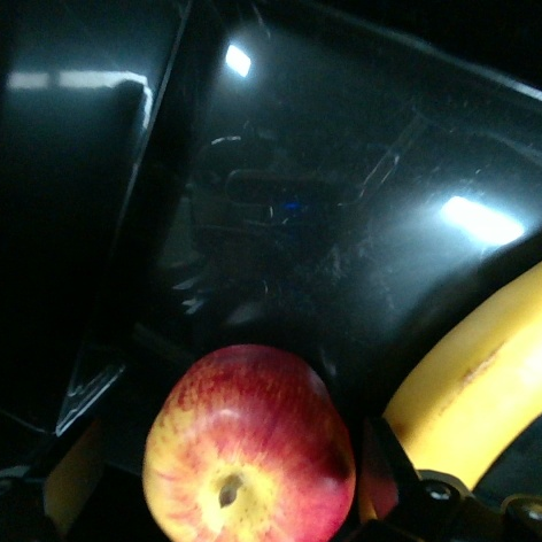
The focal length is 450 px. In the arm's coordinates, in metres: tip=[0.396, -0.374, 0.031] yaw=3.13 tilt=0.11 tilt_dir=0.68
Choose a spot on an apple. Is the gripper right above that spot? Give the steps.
Apple: pixel (249, 449)
Where the gripper would land: (232, 448)
Gap right in the image ≈ 0.010 m
Gap up in the image ≈ 0.017 m
Image right, in the arm's axes = (cos(yaw), sin(yaw)) = (cos(3.13), sin(3.13)) = (-1.000, 0.012)
Image up, in the arm's axes = (-sin(yaw), cos(yaw)) = (-0.012, -1.000)
Move = gap right × image right + gap up × image up = 0.010 × (-1.000, 0.012) + 0.017 × (-0.012, -1.000) = (-0.010, -0.017) m
Target = tip + move = (0.396, -0.374) + (-0.010, -0.017) = (0.386, -0.391) m
Distance to move = √((-0.010)² + (-0.017)²) = 0.01972 m
Lined up (within 0.02 m)? 0.01972 < 0.02, so yes
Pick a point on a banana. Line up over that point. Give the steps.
Banana: pixel (523, 366)
Where the gripper would land: (232, 448)
Gap right in the image ≈ 0.100 m
Gap up in the image ≈ 0.033 m
Image right, in the arm's axes = (cos(yaw), sin(yaw)) = (cos(3.13), sin(3.13)) = (-1.000, 0.012)
Image up, in the arm's axes = (-sin(yaw), cos(yaw)) = (-0.012, -1.000)
Move = gap right × image right + gap up × image up = 0.100 × (-1.000, 0.012) + 0.033 × (-0.012, -1.000) = (-0.100, -0.032) m
Target = tip + move = (0.396, -0.374) + (-0.100, -0.032) = (0.296, -0.406) m
Distance to move = √((-0.100)² + (-0.032)²) = 0.105 m
Already lined up (within 0.02 m)? 0.105 ≥ 0.02, so no
